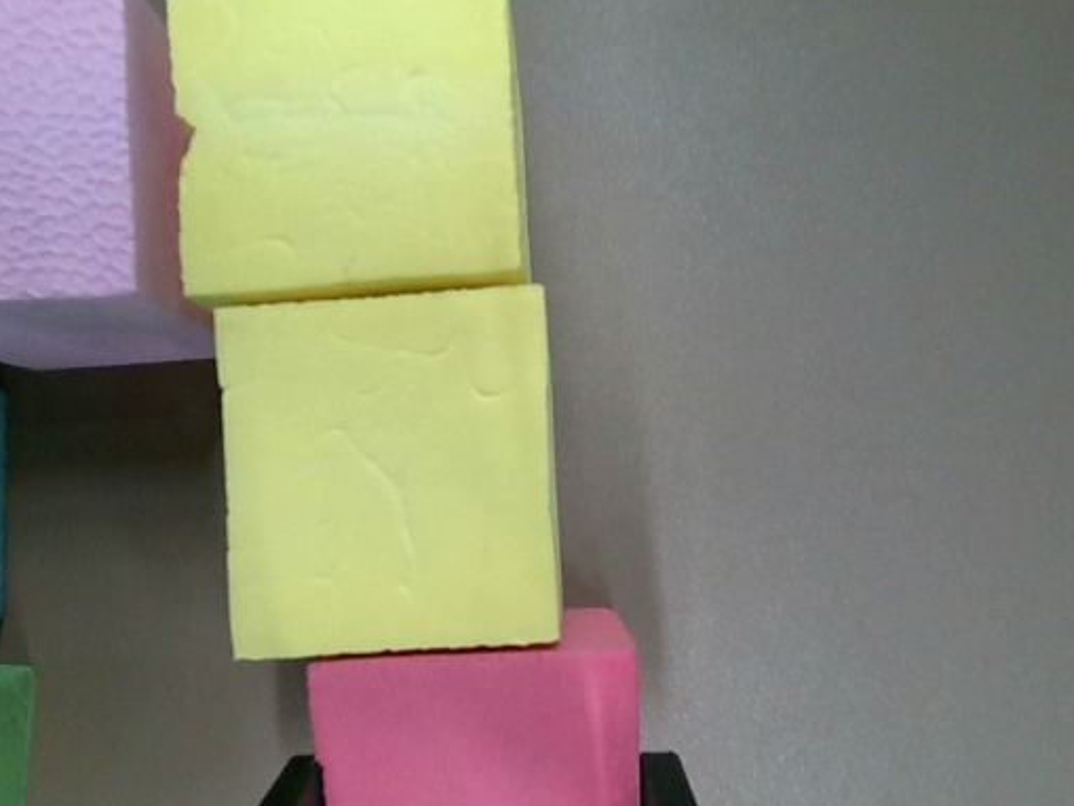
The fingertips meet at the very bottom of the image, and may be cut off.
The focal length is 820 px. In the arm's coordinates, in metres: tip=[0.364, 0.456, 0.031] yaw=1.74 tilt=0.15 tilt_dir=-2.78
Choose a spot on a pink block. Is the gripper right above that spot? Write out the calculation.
Pink block: at (480, 771)
Going straight down, the gripper lands at: (485, 785)
Offset right in the image ~ 0.000 m
Offset up in the image ~ 0.008 m
Image right, in the arm's axes = (cos(yaw), sin(yaw)) = (cos(1.74), sin(1.74)) = (-0.168, 0.986)
Image up, in the arm's axes = (-sin(yaw), cos(yaw)) = (-0.986, -0.168)
Move = offset right * image right + offset up * image up = 0.000 * (-0.168, 0.986) + 0.008 * (-0.986, -0.168) = (-0.008, -0.001) m
Goal = tip + move = (0.364, 0.456) + (-0.008, -0.001) = (0.356, 0.455) m
Distance to move = sqrt((-0.008)**2 + (-0.001)**2) = 0.008 m
Lined up (within 0.02 m)? 0.008 < 0.02, so yes
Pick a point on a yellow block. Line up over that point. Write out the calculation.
Yellow block: at (353, 167)
Going straight down, the gripper lands at: (485, 785)
Offset right in the image ~ -0.022 m
Offset up in the image ~ 0.117 m
Image right, in the arm's axes = (cos(yaw), sin(yaw)) = (cos(1.74), sin(1.74)) = (-0.168, 0.986)
Image up, in the arm's axes = (-sin(yaw), cos(yaw)) = (-0.986, -0.168)
Move = offset right * image right + offset up * image up = -0.022 * (-0.168, 0.986) + 0.117 * (-0.986, -0.168) = (-0.112, -0.041) m
Goal = tip + move = (0.364, 0.456) + (-0.112, -0.041) = (0.252, 0.415) m
Distance to move = sqrt((-0.112)**2 + (-0.041)**2) = 0.119 m
Lined up before the move (within 0.02 m)? 0.119 >= 0.02, so no
